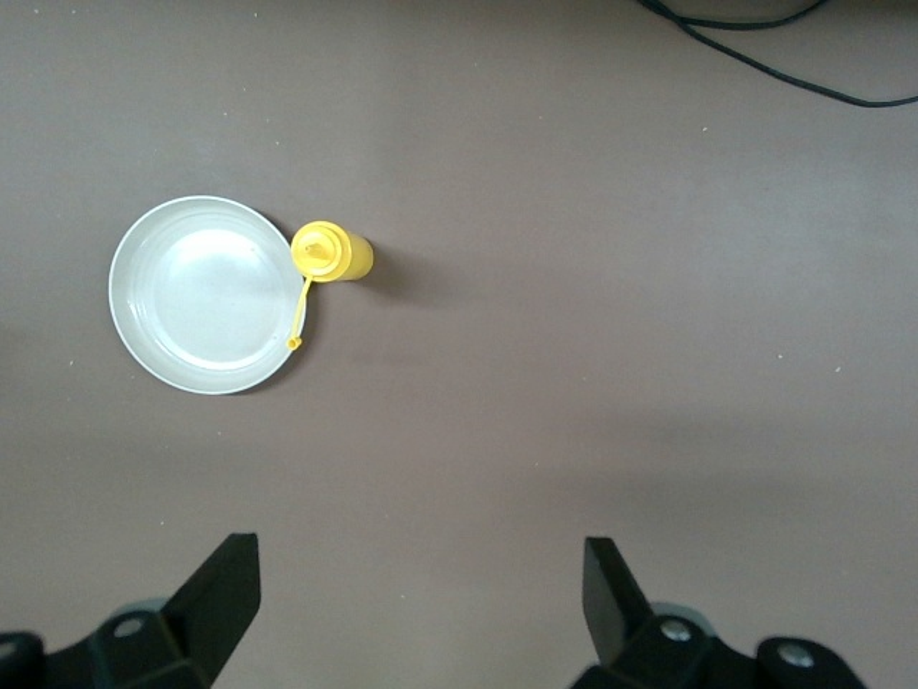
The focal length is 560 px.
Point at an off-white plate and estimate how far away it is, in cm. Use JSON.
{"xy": [205, 283], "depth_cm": 56.8}
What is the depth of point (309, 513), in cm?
60.8
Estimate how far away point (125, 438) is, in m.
0.599
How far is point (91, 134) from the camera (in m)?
0.558
